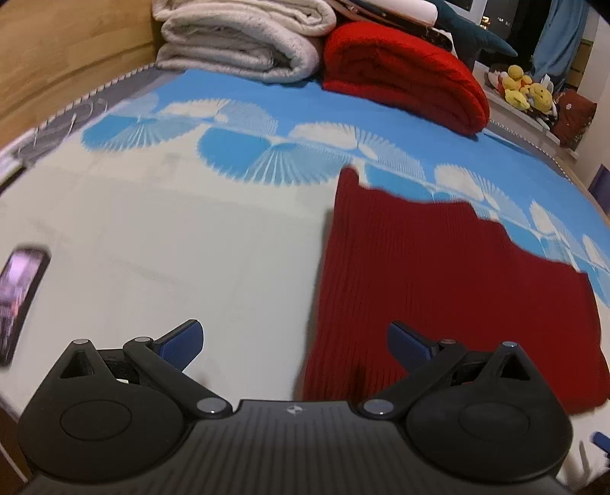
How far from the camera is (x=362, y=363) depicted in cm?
19.1

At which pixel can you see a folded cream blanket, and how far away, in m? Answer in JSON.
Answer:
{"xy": [244, 42], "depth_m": 0.674}

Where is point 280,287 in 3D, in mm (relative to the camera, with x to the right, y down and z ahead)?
(-18, 34, 291)

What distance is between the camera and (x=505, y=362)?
0.245ft

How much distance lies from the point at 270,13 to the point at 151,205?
0.72 meters

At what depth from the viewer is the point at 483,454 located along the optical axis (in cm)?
3.7

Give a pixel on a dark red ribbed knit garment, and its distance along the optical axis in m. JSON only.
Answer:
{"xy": [439, 274], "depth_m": 0.287}

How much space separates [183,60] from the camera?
0.73 meters

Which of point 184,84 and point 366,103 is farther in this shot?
point 366,103

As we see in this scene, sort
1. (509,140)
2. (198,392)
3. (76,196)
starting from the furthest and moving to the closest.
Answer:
(509,140) > (76,196) > (198,392)

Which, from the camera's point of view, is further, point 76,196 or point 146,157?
point 146,157

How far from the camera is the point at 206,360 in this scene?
8.96 inches

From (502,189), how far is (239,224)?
656 mm

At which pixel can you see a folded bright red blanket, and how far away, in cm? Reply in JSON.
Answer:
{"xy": [404, 72], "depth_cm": 66.9}

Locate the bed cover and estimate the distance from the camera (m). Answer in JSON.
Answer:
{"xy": [191, 236], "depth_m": 0.317}

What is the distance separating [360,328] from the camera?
0.691 ft

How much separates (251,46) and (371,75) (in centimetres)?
37.5

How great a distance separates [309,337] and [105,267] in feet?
0.77

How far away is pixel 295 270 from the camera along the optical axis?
0.31 metres

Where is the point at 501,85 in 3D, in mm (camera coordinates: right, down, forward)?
(1241, -1031, 1159)

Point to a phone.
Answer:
(19, 297)

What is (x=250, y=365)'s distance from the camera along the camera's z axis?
0.23m
